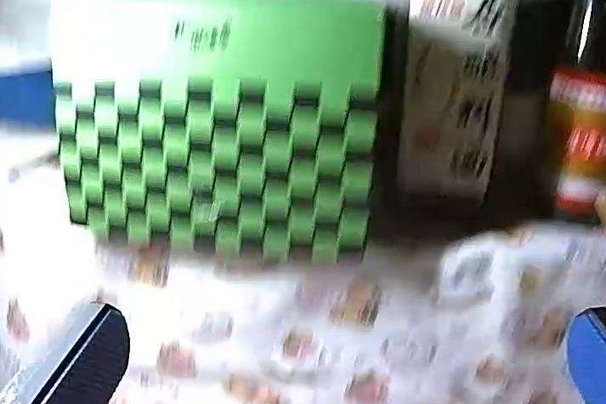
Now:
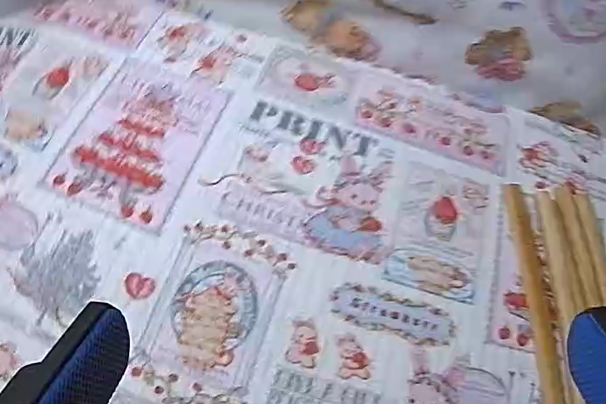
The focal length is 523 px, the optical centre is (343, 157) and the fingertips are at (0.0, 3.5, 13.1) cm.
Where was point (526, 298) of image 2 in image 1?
out of view
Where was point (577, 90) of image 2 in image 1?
[429, 396]
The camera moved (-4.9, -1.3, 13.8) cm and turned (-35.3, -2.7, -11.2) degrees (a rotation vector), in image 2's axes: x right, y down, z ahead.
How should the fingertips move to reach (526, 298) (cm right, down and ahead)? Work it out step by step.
Same point in image 1: out of view, so can't triangulate
Estimated depth ≈ 18.9 cm
Right of the camera ≈ 7.1 cm
Down from the camera ≈ 5.5 cm
Offset = (right, down, depth) - fingertips = (7.1, 5.5, 18.9) - (0.0, 3.5, 13.1) = (7.1, 2.0, 5.8) cm
Is that point where the fingertips would close? no
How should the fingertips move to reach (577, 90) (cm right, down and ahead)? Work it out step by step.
Same point in image 1: (429, 396)
Lens distortion: too large to triangulate
Estimated depth ≈ 23.6 cm
Right of the camera ≈ 11.4 cm
Down from the camera ≈ -3.3 cm
Offset = (right, down, depth) - fingertips = (11.4, -3.3, 23.6) - (0.0, 3.5, 13.1) = (11.4, -6.8, 10.5) cm
Is that point where the fingertips would close? no
